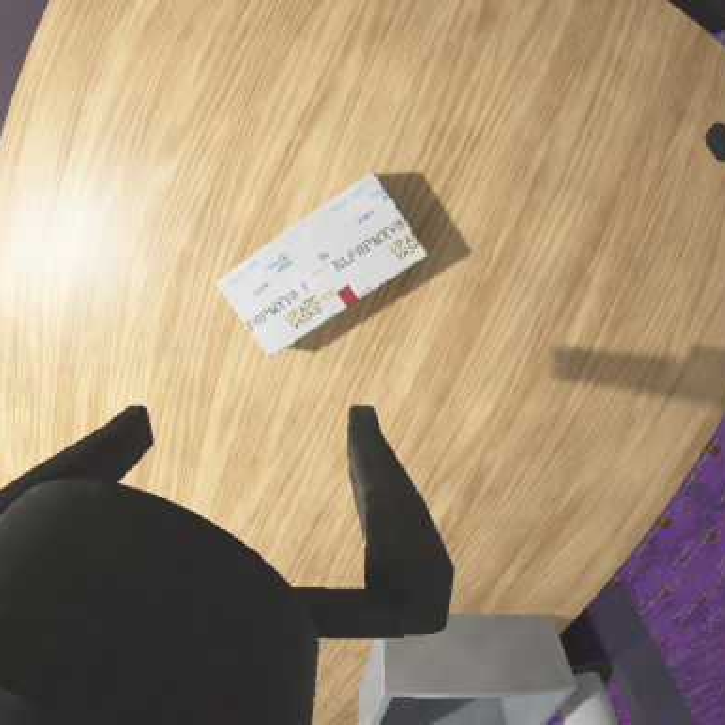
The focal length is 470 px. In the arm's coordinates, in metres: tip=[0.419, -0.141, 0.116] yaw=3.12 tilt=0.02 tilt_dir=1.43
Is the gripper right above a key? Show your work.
Key: at (724, 146)
Where the gripper would land: (294, 333)
Gap right in the picture ~ 0.296 m
Gap up in the picture ~ 0.132 m
Picture right, in the arm's axes = (cos(yaw), sin(yaw)) = (cos(3.12), sin(3.12)) = (-1.000, 0.022)
Picture up, in the arm's axes = (-sin(yaw), cos(yaw)) = (-0.022, -1.000)
Move = gap right * picture right + gap up * picture up = 0.296 * (-1.000, 0.022) + 0.132 * (-0.022, -1.000) = (-0.299, -0.125) m
New position = tip + move = (0.419, -0.141) + (-0.299, -0.125) = (0.120, -0.266) m
Distance to move = sqrt((-0.299)**2 + (-0.125)**2) = 0.324 m
Lined up (within 0.02 m)? 0.324 >= 0.02, so no
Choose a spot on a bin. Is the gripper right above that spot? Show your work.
Bin: at (469, 671)
Where the gripper would land: (294, 333)
Gap right in the picture ~ 0.119 m
Gap up in the picture ~ -0.263 m
Picture right, in the arm's axes = (cos(yaw), sin(yaw)) = (cos(3.12), sin(3.12)) = (-1.000, 0.022)
Picture up, in the arm's axes = (-sin(yaw), cos(yaw)) = (-0.022, -1.000)
Move = gap right * picture right + gap up * picture up = 0.119 * (-1.000, 0.022) + (-0.263) * (-0.022, -1.000) = (-0.113, 0.266) m
New position = tip + move = (0.419, -0.141) + (-0.113, 0.266) = (0.306, 0.125) m
Distance to move = sqrt((-0.113)**2 + 0.266**2) = 0.289 m
Lined up (within 0.02 m)? 0.289 >= 0.02, so no
